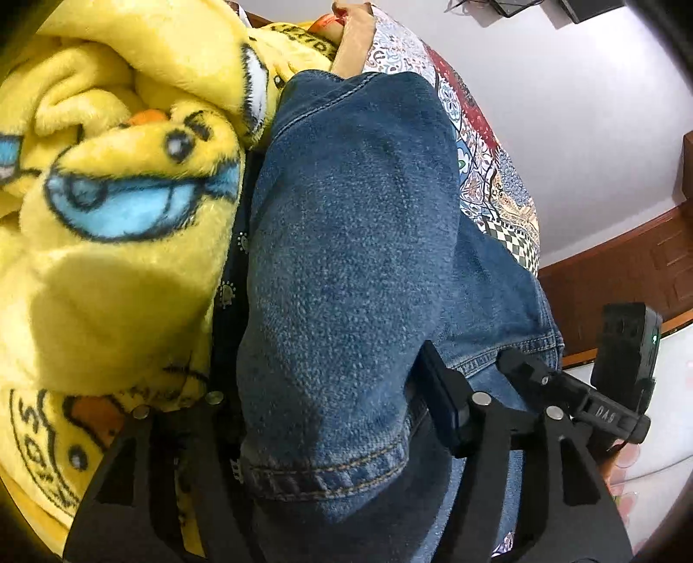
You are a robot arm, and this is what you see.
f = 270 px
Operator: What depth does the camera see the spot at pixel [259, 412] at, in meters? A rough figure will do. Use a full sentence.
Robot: The spot at pixel [259, 412] appears at a camera distance of 0.06 meters.
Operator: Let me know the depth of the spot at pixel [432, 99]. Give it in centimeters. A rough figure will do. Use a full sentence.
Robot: From where the picture was taken, the spot at pixel [432, 99] is about 9 centimeters away.
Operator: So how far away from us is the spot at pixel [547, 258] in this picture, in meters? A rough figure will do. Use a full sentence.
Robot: The spot at pixel [547, 258] appears at a camera distance of 1.85 meters.
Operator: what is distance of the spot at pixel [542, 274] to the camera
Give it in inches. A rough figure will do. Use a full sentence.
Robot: The spot at pixel [542, 274] sits 72 inches from the camera.
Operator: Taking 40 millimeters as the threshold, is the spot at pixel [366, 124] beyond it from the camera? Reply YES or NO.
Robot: YES
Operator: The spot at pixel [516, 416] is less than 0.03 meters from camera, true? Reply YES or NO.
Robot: NO
